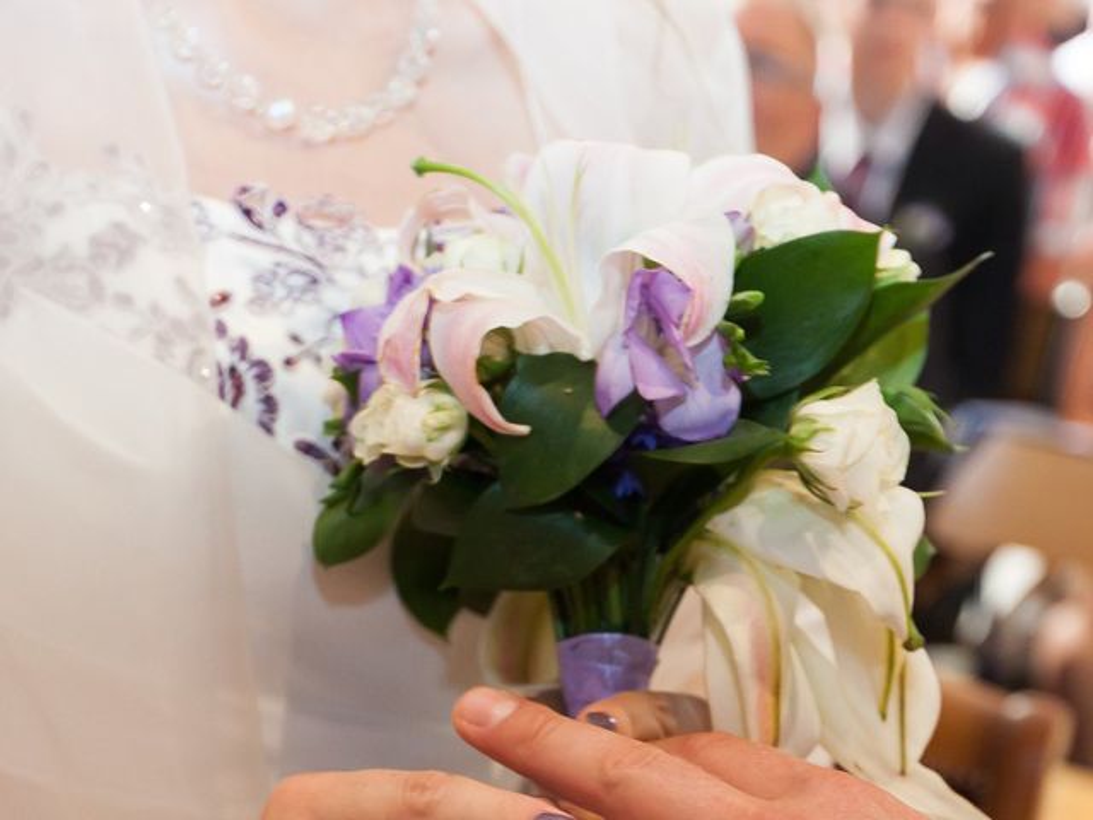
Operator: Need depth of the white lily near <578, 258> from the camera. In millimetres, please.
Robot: Somewhere near 883 millimetres.
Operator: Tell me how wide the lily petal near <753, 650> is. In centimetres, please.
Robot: roughly 3.3 centimetres
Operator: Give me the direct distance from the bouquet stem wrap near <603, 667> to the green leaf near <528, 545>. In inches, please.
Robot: I'd say 2.7 inches.
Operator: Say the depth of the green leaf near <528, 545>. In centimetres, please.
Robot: It's 90.0 centimetres away.
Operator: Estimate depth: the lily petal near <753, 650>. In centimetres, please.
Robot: The lily petal near <753, 650> sits about 88.9 centimetres away.
